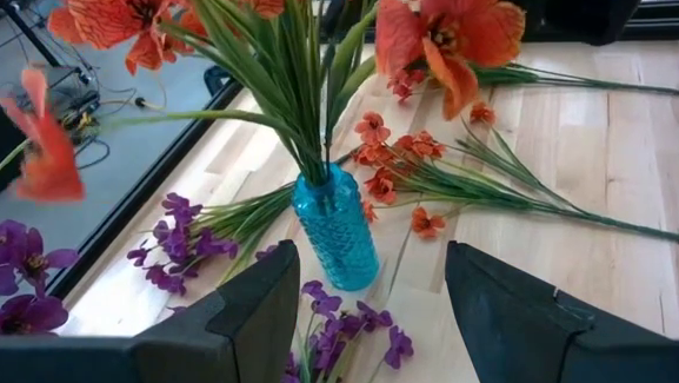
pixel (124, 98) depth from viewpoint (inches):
104
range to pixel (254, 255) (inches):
17
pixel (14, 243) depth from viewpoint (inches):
6
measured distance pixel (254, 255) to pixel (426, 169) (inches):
8
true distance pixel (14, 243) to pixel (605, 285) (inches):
16
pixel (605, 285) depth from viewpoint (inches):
13
